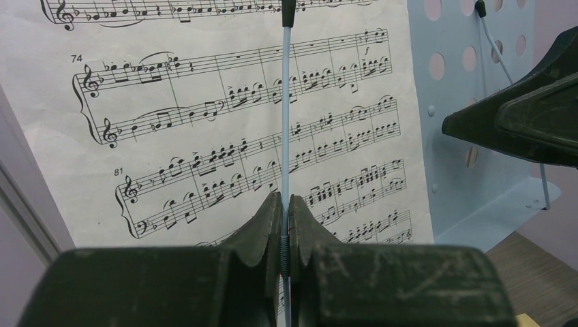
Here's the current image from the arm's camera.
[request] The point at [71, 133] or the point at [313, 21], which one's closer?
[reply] point at [71, 133]
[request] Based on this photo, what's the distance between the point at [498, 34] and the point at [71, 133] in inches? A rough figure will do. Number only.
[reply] 12
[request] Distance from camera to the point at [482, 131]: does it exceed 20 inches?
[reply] nope
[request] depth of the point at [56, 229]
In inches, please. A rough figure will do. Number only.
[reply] 25
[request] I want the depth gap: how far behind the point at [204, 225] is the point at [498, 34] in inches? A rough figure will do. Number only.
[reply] 4
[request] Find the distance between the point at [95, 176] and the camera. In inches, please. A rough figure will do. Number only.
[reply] 5
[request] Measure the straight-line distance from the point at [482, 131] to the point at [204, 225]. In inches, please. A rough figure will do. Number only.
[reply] 8
